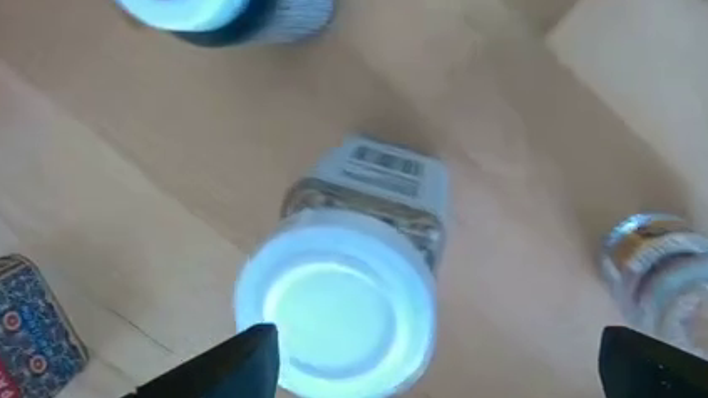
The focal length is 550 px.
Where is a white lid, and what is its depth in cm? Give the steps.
Location: (335, 283)
Edge pixels: (271, 239), (412, 380)
Apparent size = √((412 − 271)² + (380 − 239)²) = 199 px
Physical size ≈ 4.5 cm
Depth = focal length × physical size ÷ apparent size = 550 × 4.5 ÷ 199 = 12.4 cm
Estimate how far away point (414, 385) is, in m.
0.253
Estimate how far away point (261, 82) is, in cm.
20.7
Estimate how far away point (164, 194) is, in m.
0.228
